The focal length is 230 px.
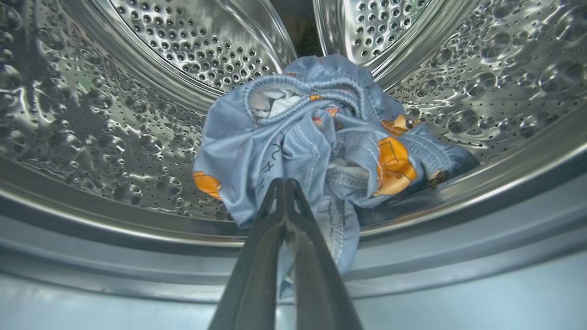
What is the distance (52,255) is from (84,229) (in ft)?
0.065

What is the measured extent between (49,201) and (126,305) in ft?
0.268

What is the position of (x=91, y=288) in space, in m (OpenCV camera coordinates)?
(-0.118, 0.076, 0.128)

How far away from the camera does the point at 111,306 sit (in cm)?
12.6

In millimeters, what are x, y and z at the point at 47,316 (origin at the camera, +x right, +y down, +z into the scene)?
(-130, 84, 110)

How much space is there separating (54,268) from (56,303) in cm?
1.9

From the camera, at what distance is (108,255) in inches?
5.38

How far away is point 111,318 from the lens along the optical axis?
121mm

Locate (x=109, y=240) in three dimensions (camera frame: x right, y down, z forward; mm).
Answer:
(-115, 52, 139)

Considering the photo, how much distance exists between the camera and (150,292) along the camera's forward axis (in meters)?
0.136

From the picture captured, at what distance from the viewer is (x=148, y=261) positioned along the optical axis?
142 mm

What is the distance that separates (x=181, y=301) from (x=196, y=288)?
0.038ft

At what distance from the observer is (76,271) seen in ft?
0.416

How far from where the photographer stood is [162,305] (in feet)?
0.435

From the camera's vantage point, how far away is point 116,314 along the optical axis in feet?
0.404

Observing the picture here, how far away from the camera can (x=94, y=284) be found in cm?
12.9

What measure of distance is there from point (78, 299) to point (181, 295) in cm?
5.6
